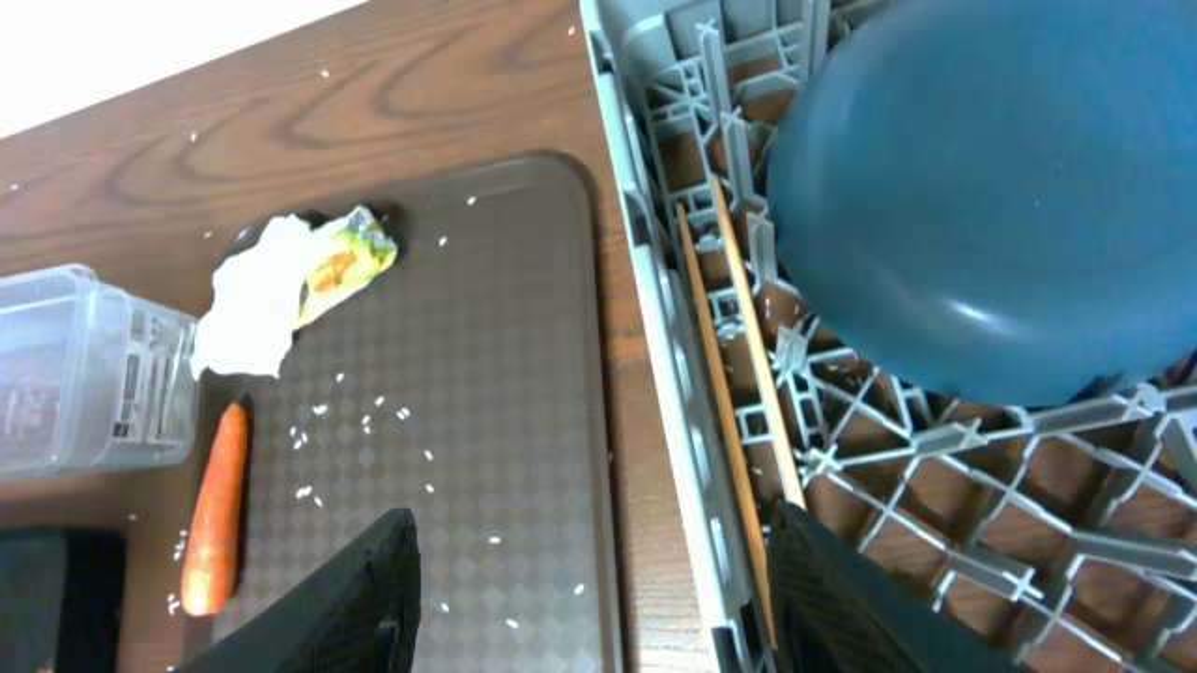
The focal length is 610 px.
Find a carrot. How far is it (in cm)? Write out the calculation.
Location: (210, 567)
Edge pixels: (204, 613), (230, 405)
Size in the image = sqrt((230 - 204)**2 + (613 - 405)**2) = 210 px
Actual size ~ 13.4 cm
Distance = focal length * actual size / size in the image = 610 * 13.4 / 210 = 38.9 cm
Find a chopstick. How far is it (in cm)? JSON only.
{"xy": [782, 451], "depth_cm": 30.8}
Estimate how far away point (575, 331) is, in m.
0.376
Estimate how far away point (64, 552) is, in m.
0.406
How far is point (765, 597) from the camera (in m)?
0.085
